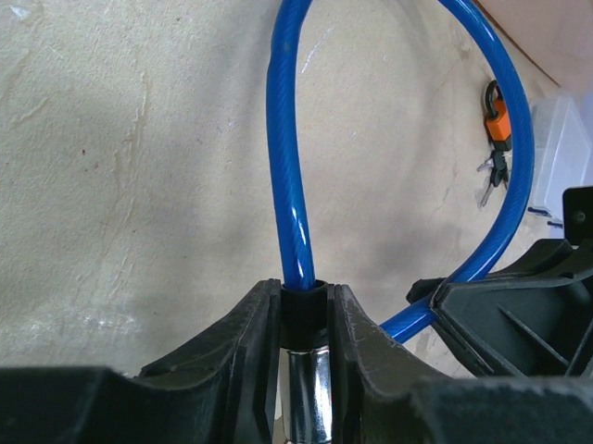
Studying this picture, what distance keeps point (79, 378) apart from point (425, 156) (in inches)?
12.53

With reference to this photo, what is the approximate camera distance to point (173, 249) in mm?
183

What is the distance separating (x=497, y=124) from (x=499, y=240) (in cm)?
23.8

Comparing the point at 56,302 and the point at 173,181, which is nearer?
the point at 56,302

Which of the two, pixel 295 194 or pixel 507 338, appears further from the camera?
pixel 507 338

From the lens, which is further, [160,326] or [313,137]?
[313,137]

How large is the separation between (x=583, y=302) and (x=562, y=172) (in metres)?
0.359

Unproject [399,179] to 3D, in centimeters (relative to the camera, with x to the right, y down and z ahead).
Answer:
(7.9, -3.2, 29.9)

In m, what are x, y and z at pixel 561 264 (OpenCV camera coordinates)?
(0.147, 0.023, 0.208)

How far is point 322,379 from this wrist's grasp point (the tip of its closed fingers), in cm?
3.2

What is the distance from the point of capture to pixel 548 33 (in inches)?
14.70

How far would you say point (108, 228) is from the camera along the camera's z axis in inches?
6.37

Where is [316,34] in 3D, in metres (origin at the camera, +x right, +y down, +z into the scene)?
(0.011, -0.102, 0.216)

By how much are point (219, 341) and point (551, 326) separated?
0.628 feet

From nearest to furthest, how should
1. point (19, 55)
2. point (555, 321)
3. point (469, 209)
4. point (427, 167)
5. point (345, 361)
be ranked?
point (345, 361) < point (19, 55) < point (555, 321) < point (427, 167) < point (469, 209)

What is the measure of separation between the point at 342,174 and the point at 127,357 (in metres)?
0.155

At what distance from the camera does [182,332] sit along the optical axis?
0.194 meters

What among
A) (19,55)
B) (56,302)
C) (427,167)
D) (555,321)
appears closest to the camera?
(19,55)

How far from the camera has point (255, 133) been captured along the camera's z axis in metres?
0.201

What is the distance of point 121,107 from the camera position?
0.514 ft

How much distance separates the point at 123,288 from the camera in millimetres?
171

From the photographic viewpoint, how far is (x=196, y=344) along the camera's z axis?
87mm

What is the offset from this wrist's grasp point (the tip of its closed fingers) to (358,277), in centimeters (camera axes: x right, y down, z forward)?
(4.1, 1.4, 13.7)

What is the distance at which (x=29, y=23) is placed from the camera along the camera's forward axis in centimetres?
13.3

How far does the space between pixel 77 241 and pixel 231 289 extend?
78mm

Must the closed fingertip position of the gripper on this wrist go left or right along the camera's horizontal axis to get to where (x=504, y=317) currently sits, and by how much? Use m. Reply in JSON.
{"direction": "right", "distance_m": 0.100}

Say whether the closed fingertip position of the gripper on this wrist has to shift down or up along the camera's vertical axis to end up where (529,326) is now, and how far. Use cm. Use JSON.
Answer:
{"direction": "down", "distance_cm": 2.9}
